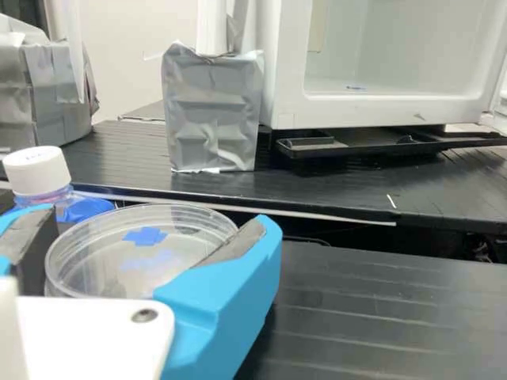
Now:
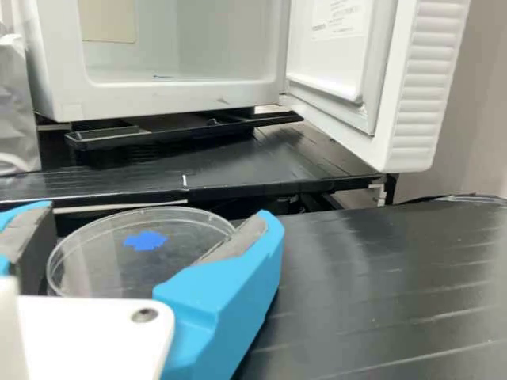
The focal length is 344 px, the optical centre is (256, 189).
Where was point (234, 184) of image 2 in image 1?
[450, 214]
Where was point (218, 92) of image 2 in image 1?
[416, 107]
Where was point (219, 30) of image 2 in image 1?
[416, 40]
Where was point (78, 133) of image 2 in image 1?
[289, 140]
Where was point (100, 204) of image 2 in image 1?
[312, 213]
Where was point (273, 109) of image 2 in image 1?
[469, 128]
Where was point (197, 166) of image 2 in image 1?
[397, 186]
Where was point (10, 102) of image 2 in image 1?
[244, 110]
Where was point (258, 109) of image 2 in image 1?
[450, 127]
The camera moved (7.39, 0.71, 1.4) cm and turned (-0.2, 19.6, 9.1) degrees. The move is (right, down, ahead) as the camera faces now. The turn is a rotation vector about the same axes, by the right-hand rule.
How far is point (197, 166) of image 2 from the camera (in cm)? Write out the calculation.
In image 1: (397, 186)
Lens distortion: small
Without the rotation = (397, 186) rotated by (0.2, -19.6, -9.1) degrees = (270, 173)
Shift in x = 270 - 197 = 73 px
Pixels from centre = 270 - 256 = 14 px
Depth = (focal length × move right - pixels from centre × move ahead) / shift = (344 × 7.39 - 14 × 1.4) / 73 = (2542.16 - 19.6) / 73 = 2522.56 / 73 = 34.6 cm
